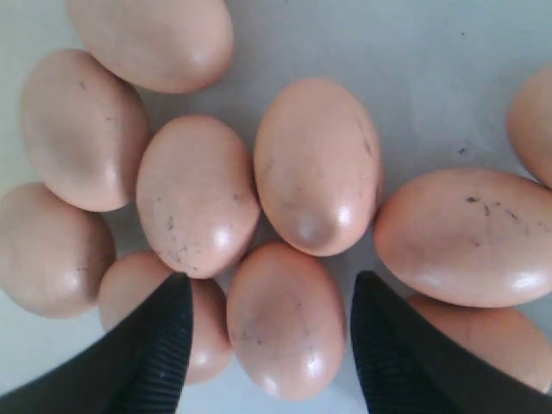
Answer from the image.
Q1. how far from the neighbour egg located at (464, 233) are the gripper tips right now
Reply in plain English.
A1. 5.5 cm from the fingertips.

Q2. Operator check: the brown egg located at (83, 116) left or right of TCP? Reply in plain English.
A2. I'd say left.

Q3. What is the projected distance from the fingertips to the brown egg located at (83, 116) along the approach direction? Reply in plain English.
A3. 3.5 cm forward.

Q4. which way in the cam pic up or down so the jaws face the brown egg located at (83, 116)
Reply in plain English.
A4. Up, as the camera sees it.

